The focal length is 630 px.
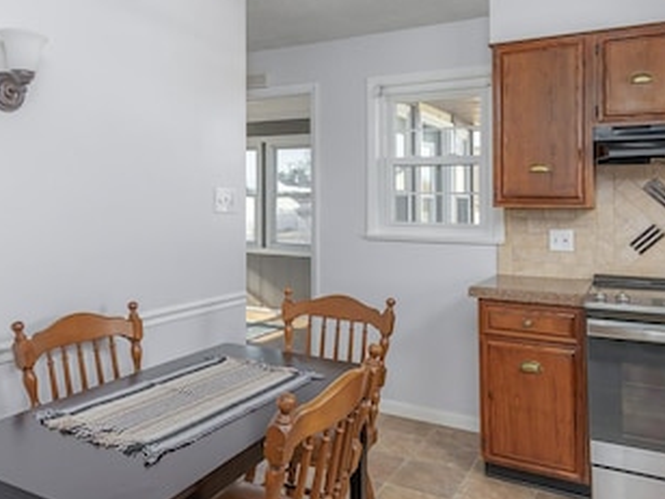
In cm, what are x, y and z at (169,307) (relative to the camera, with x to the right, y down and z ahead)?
(-76, 28, 281)

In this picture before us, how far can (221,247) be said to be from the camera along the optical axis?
3.16m

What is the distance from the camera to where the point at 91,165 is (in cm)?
241

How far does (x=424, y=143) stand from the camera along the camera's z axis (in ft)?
13.4

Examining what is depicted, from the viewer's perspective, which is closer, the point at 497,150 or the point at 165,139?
the point at 165,139

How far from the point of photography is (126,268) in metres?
2.57

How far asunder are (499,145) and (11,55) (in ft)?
7.65

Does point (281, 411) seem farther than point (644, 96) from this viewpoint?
No

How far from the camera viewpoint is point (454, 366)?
3847 millimetres

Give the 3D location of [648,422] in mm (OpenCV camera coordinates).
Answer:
(1317, 738, 2692)

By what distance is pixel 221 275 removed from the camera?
316cm

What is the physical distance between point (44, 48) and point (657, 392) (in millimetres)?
2744

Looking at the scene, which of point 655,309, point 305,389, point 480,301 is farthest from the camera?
point 480,301

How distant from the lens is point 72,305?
2.30 metres

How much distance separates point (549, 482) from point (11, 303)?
2524 mm

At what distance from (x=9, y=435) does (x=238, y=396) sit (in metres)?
0.65

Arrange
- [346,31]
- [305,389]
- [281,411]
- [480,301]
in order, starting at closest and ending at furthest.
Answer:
[281,411] < [305,389] < [480,301] < [346,31]

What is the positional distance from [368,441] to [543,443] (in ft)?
4.26

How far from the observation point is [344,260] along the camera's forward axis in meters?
4.19

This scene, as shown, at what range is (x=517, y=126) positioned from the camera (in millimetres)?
3308

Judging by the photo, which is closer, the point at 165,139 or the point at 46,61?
the point at 46,61

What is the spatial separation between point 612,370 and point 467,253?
1.22 metres

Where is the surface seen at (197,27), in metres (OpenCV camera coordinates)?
(-0.65, -1.03, 3.00)
